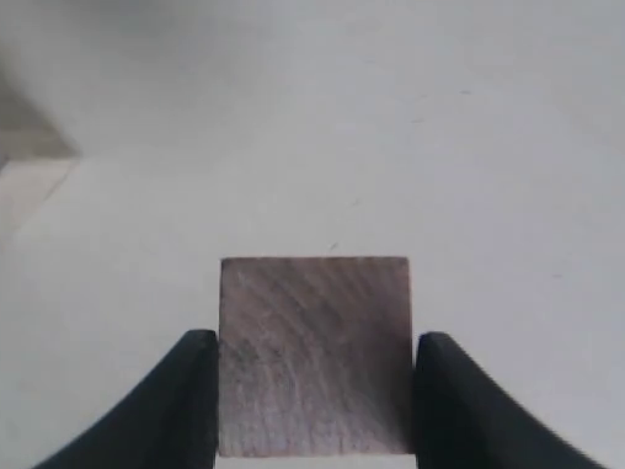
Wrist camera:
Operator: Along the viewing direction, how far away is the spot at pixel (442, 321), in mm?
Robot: About 236 millimeters from the camera.
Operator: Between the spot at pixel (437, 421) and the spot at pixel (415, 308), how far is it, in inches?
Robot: Estimated: 5.5 inches.
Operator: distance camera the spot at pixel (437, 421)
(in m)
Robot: Roughly 0.098 meters.
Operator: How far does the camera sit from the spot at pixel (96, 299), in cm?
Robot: About 24.3 centimeters.
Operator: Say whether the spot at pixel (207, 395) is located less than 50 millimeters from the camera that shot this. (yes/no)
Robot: No.
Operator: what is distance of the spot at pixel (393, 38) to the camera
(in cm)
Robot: Close to 22.0 centimeters.
